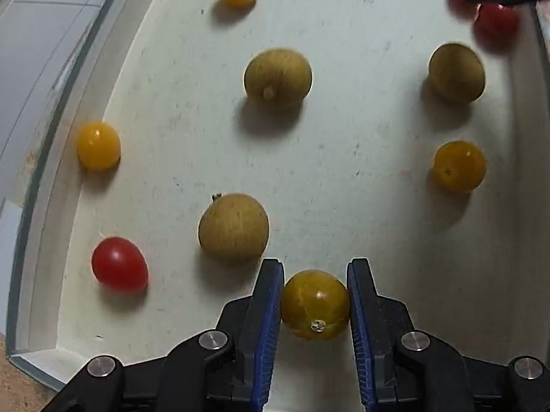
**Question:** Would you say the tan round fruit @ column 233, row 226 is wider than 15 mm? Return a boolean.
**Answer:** true

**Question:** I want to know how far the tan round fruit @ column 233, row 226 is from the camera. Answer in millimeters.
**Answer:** 124 mm

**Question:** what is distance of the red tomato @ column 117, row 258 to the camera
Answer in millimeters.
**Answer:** 122 mm

